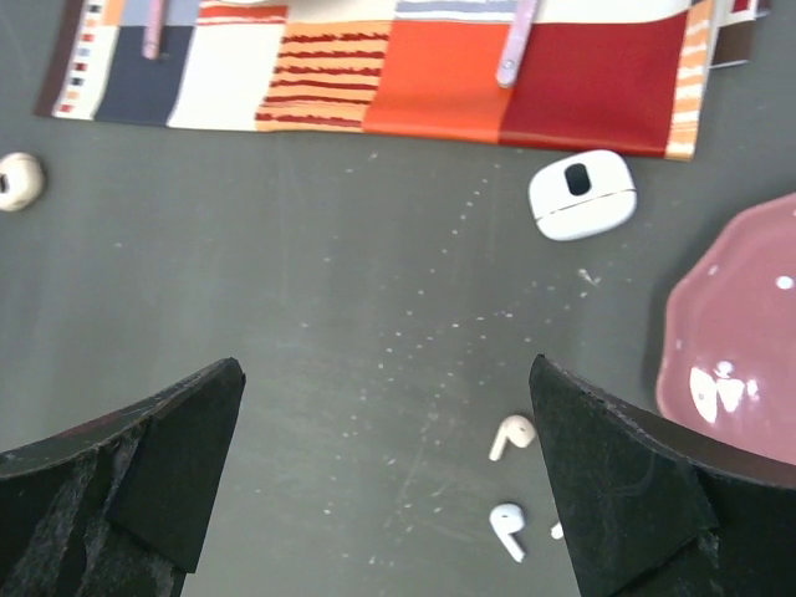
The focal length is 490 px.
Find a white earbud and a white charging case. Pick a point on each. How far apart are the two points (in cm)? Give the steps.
White earbud: pixel (506, 519), depth ≈ 27.4 cm
White charging case: pixel (581, 195), depth ≈ 26.1 cm
Difference across the image ≈ 18.4 cm
Depth difference = 27.4 − 26.1 = 1.3 cm
Total distance = √(difference across the image² + depth difference²) = √(18.4² + 1.3²) = 18.4 cm
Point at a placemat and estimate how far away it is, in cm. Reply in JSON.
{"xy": [615, 69], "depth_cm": 27.8}
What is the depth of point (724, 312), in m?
0.243
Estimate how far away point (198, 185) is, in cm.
38.4
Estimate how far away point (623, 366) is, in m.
0.267
